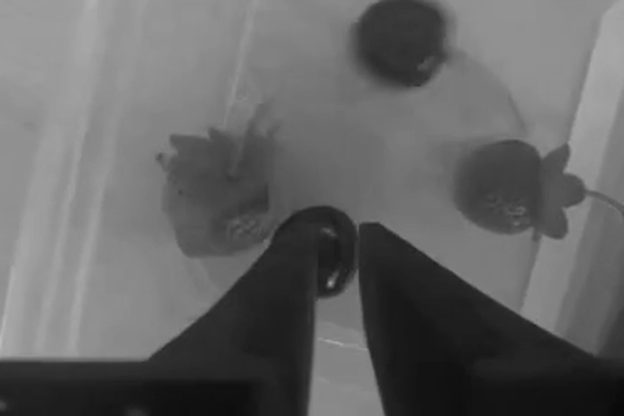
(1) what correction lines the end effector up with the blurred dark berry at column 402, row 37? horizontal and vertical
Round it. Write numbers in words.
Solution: Right two centimetres; up three centimetres.
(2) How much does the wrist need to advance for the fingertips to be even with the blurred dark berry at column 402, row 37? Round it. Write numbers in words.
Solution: Seven centimetres.
